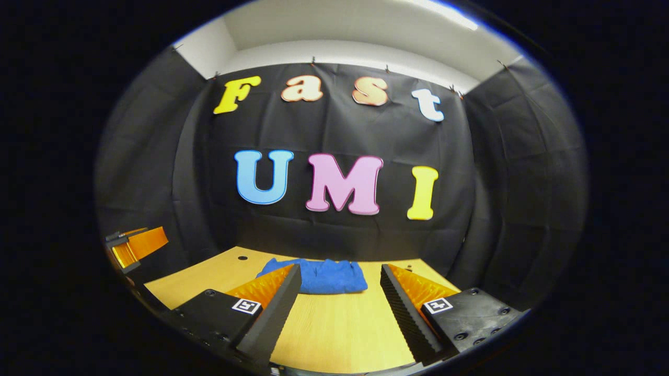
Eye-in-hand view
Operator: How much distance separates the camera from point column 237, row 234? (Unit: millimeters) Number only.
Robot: 806
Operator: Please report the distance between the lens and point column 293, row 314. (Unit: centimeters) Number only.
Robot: 34.9
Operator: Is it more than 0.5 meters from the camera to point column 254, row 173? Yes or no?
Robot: yes
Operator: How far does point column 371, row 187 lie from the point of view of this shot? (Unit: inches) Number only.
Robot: 29.7
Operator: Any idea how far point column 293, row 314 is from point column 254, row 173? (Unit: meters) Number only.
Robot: 0.705
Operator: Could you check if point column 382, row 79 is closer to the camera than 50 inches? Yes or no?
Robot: yes
